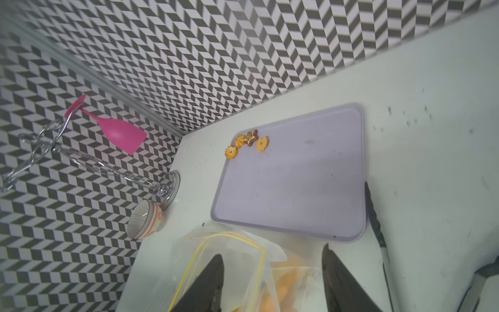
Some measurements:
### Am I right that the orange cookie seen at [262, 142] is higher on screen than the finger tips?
yep

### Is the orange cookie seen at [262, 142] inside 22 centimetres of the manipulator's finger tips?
nope

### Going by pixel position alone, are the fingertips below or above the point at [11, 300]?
above

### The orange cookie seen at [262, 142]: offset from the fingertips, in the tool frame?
1.9 centimetres right, then 8.0 centimetres down, then 36.8 centimetres forward

